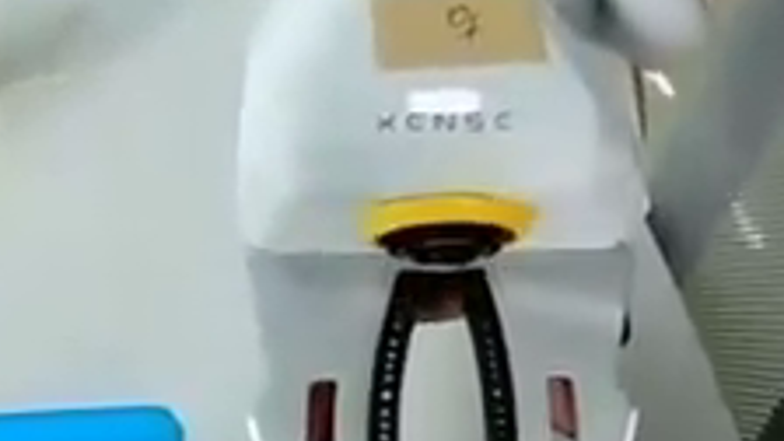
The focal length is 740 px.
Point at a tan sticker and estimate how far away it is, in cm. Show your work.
Pixel: (421, 22)
Opposite edges: (375, 30), (539, 22)
Apparent span = √((539 - 375)² + (30 - 22)²) = 164 px
Real span ≈ 2.4 cm
Distance from the camera = focal length · real span / apparent span = 740 · 2.4 / 164 = 10.8 cm
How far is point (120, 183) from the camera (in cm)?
42.9
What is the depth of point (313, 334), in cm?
16.0
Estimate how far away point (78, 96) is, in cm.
54.2
